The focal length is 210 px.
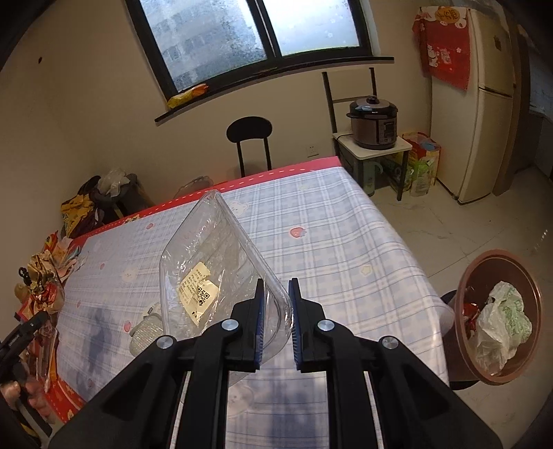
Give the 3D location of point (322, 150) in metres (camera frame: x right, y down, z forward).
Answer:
(0.335, -0.560, 1.399)

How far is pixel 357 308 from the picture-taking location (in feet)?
0.848

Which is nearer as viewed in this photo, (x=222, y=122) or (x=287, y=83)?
(x=287, y=83)

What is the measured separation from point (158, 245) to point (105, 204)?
94.0 cm

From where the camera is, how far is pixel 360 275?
28.7cm

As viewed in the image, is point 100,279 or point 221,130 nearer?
point 100,279

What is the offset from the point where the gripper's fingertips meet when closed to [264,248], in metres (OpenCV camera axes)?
(-0.020, -0.004, 0.253)

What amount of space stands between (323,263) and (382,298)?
0.111 metres

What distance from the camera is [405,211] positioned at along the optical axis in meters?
1.220

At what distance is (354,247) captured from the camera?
32.3 cm

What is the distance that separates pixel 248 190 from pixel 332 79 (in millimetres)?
1050

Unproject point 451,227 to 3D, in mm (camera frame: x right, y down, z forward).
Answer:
(1131, -13, 1017)

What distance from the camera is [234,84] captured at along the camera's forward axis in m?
0.995

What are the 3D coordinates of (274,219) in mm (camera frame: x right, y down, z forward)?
(-1, -20, 424)

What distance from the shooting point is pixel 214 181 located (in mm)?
1418

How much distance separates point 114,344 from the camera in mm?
310

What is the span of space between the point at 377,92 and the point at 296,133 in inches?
25.54

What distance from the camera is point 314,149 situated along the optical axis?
138.9 cm

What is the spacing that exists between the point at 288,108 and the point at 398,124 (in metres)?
0.848

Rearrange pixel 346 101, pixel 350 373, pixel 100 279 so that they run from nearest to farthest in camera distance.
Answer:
1. pixel 350 373
2. pixel 100 279
3. pixel 346 101

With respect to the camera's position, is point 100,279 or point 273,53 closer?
point 100,279

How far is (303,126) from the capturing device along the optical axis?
4.105 feet

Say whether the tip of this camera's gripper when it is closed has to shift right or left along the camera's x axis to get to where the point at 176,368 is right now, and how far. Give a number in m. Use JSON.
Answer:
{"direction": "left", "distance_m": 0.036}

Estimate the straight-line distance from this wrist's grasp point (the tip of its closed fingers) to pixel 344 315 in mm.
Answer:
178

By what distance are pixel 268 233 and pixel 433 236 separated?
1159mm

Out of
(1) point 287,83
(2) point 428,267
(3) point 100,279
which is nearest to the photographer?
(3) point 100,279

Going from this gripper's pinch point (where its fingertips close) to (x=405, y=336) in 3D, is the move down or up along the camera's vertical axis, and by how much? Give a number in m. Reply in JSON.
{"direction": "down", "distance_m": 0.089}
